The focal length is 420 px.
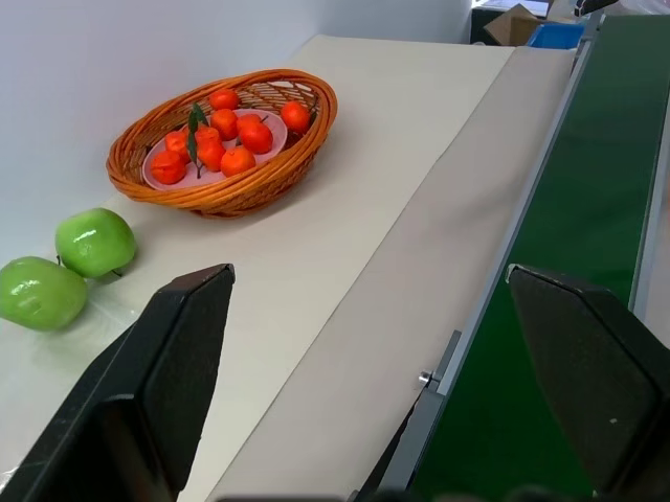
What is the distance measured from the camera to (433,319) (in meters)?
0.336

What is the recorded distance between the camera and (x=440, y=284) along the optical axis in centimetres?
35.8

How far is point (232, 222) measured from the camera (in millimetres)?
460

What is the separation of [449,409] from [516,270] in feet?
0.493

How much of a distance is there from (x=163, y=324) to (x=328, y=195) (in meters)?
0.400

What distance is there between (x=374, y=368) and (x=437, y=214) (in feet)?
0.568

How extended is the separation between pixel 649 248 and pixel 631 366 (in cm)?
24.5

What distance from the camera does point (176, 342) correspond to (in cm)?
6.7

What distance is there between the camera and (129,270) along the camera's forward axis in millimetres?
444

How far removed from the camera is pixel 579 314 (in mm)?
75

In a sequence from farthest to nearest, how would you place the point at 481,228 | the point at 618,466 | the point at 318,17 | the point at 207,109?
the point at 318,17, the point at 207,109, the point at 481,228, the point at 618,466

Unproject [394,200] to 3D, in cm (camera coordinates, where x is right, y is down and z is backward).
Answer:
(6.4, -5.6, -43.7)

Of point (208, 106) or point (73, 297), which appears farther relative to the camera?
point (208, 106)

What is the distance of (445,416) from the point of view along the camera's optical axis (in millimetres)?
222

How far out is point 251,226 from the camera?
17.67 inches

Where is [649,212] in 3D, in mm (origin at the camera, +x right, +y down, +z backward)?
(213, -27, -273)

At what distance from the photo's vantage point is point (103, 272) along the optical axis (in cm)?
41.3

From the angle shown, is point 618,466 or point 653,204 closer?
point 618,466

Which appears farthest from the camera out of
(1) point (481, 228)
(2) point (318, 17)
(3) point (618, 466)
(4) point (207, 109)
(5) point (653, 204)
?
(2) point (318, 17)

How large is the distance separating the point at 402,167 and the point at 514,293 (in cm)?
38.6

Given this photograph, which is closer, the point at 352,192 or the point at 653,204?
the point at 653,204

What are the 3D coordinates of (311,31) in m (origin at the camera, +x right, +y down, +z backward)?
(-0.042, -0.416, -0.768)

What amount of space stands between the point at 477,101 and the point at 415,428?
449mm
